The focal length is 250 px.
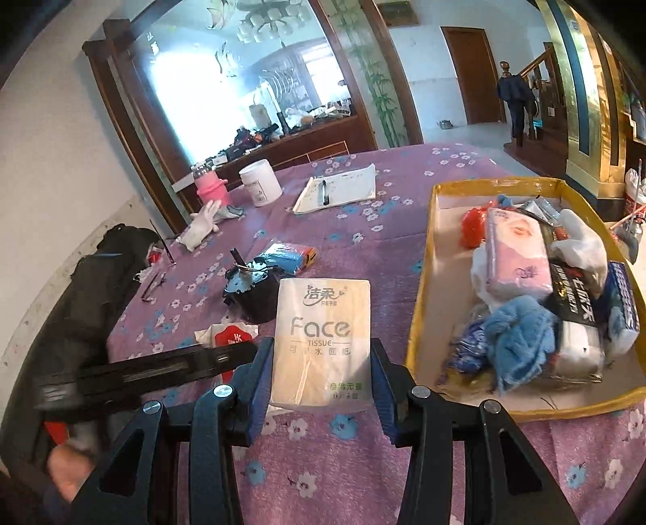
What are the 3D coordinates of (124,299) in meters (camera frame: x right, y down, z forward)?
(-1.124, 0.122, 1.107)

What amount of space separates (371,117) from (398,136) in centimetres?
18.5

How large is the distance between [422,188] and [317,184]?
266mm

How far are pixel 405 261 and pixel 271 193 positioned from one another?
0.440 m

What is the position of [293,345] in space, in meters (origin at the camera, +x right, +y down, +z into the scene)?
(-0.011, 0.031, 0.110)

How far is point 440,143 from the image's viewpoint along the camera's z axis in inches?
22.78

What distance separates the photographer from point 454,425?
6.2 cm

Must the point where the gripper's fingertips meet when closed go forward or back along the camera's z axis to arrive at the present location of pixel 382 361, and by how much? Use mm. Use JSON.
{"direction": "back", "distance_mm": 33}

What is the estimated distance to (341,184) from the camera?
537 mm

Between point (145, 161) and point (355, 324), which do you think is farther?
point (145, 161)

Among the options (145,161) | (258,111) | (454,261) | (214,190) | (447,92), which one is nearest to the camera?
(454,261)

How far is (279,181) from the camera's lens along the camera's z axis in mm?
699

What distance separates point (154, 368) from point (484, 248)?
256mm

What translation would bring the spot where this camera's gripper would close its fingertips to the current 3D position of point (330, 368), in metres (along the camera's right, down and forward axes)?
(0.004, 0.004, -0.022)

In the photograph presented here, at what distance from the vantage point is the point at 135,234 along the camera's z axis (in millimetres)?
1265

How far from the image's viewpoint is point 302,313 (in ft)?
0.383

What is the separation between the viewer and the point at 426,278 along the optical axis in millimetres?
207

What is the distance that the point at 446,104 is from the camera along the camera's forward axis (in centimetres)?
319.9

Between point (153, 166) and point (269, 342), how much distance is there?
1.911m

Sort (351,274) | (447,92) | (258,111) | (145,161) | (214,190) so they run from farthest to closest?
(447,92), (145,161), (258,111), (214,190), (351,274)

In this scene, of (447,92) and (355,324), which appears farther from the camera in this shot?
(447,92)

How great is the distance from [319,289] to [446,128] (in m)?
4.820

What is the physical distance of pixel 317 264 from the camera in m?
0.341

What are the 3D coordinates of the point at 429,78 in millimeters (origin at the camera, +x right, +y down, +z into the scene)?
(1933, -3484, 2940)

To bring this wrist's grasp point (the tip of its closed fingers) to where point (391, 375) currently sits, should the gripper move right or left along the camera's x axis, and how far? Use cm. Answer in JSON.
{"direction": "right", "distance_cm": 2.7}

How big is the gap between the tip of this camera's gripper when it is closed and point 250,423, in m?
0.067

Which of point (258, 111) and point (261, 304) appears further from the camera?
point (258, 111)
